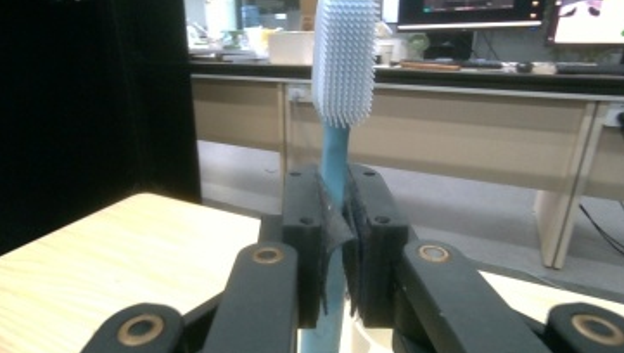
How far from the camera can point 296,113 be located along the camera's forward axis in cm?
159.5

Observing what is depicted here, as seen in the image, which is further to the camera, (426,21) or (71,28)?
(426,21)

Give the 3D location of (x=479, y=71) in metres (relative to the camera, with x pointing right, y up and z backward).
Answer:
(0.424, 0.265, -0.965)

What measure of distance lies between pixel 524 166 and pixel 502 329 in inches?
56.39

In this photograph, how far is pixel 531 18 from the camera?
1437 millimetres

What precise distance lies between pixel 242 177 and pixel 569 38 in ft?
5.460

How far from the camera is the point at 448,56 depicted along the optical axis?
1.692 meters

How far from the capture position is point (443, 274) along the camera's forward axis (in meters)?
0.068

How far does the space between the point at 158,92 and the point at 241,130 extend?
17.76 inches

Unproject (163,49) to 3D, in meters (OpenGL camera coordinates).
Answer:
(-0.509, 0.435, -1.251)

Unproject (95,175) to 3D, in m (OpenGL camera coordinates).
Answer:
(-0.799, 0.003, -1.343)

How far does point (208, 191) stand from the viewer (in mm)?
2054

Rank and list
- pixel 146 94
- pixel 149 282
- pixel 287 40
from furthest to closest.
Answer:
pixel 287 40
pixel 146 94
pixel 149 282

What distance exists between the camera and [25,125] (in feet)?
3.631

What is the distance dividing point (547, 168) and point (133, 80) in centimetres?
146.3

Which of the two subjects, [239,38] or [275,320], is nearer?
[275,320]

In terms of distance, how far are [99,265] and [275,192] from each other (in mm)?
1575

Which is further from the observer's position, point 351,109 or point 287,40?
point 287,40

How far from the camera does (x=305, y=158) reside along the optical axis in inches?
65.66

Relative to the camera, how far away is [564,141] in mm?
1238

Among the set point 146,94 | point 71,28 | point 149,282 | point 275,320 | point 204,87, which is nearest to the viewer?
point 275,320

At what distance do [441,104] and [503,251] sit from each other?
66.3cm

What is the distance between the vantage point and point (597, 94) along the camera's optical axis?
86.1 cm
